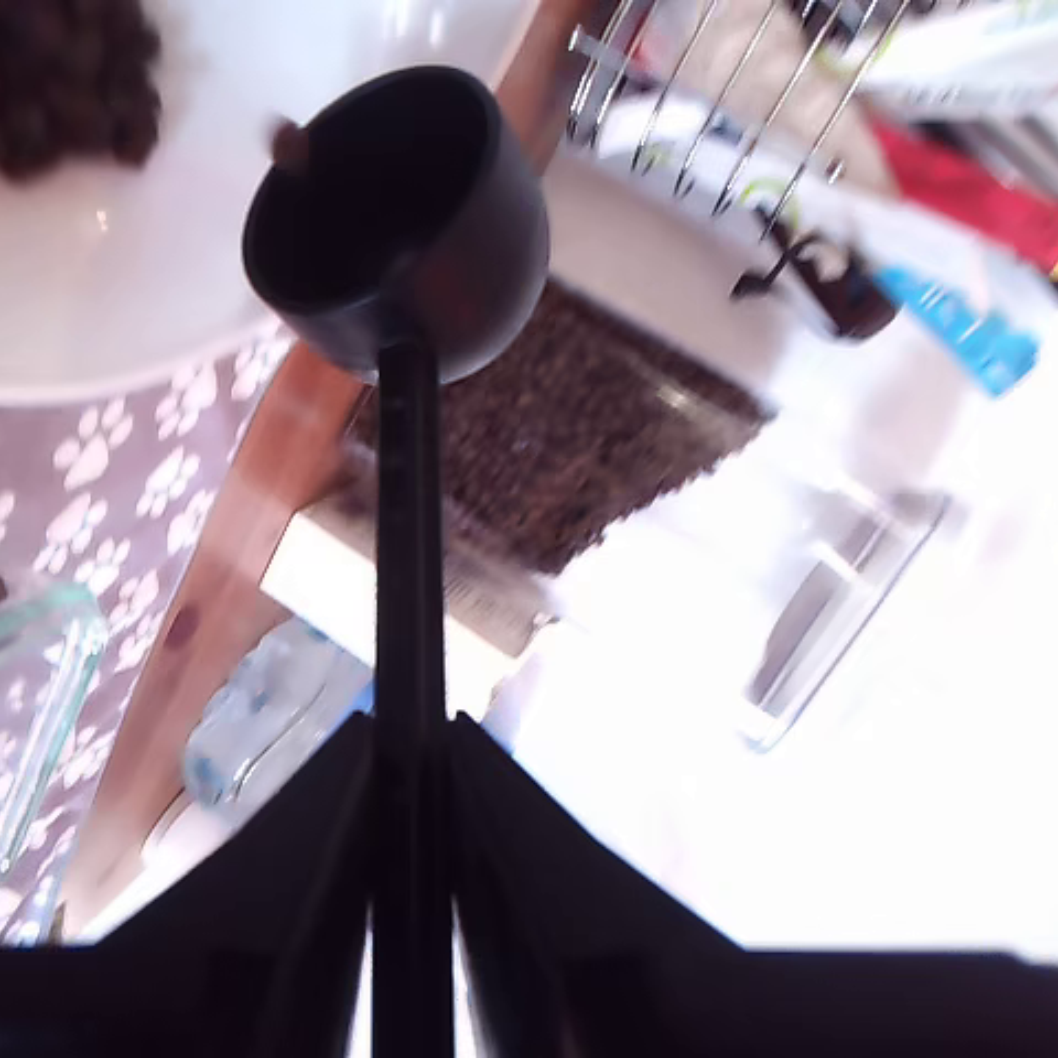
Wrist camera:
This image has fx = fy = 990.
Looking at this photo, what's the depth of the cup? 6.7 inches
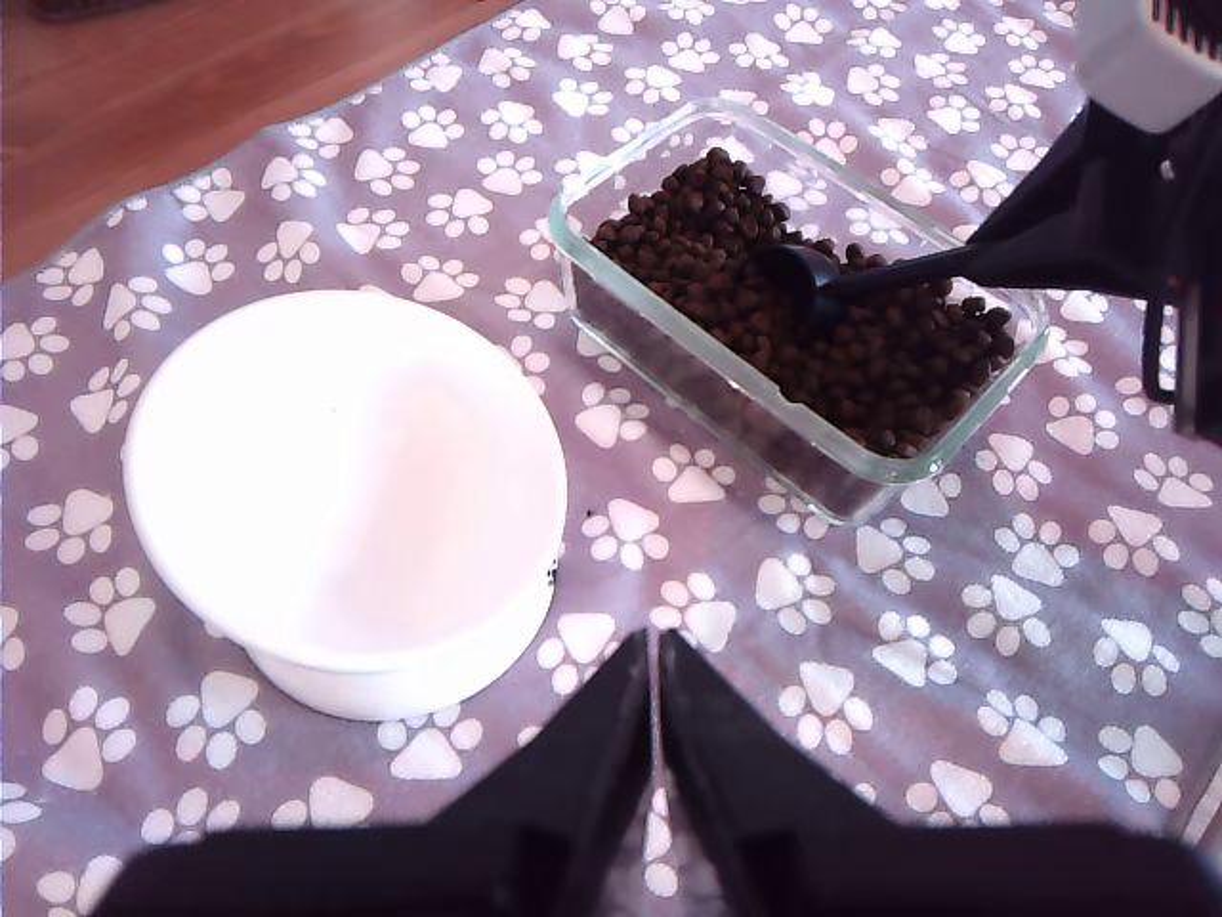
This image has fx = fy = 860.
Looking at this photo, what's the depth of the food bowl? 11.8 inches
